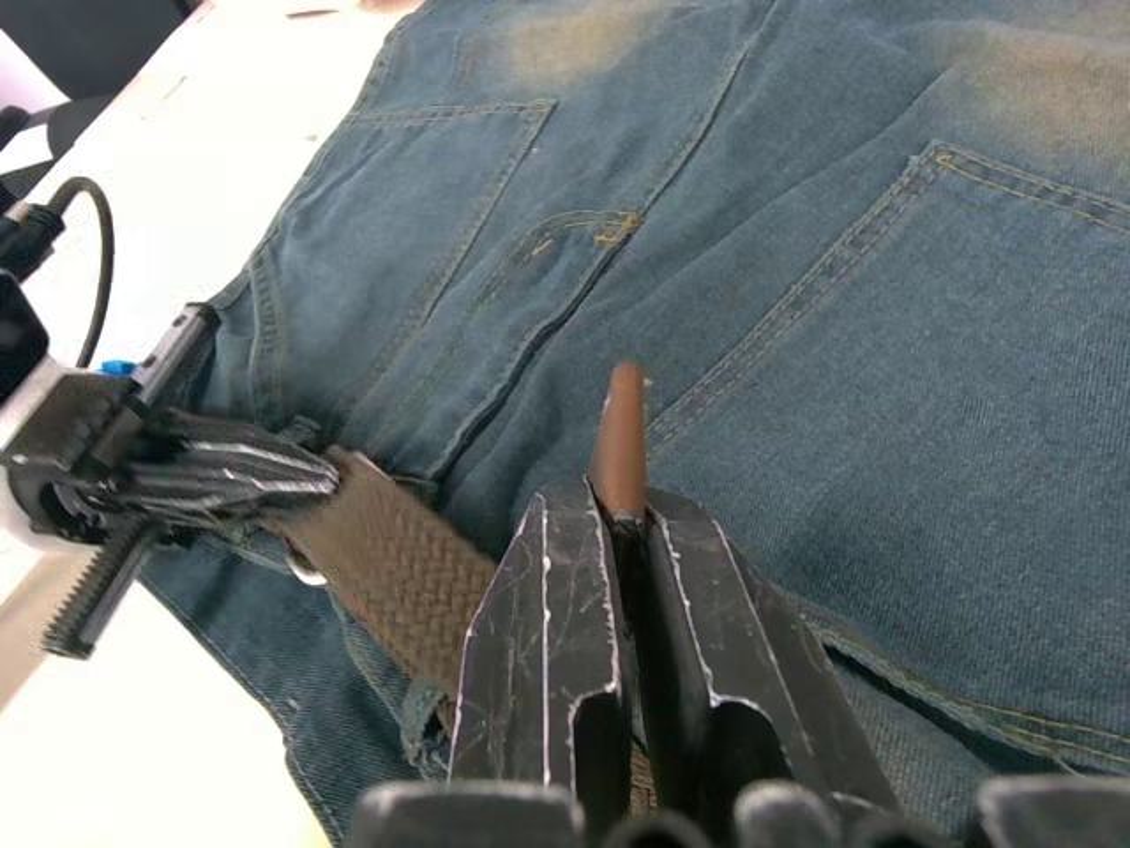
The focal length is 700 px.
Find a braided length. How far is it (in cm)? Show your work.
Pixel: (399, 566)
Endpoints: (359, 619), (456, 533)
Apparent size = √((456 - 359)² + (619 - 533)²) = 130 px
Real size ≈ 3.3 cm
Depth = focal length × real size / apparent size = 700 × 3.3 / 130 = 17.8 cm
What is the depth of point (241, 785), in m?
0.21
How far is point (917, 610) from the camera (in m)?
0.16
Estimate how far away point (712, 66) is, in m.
0.28
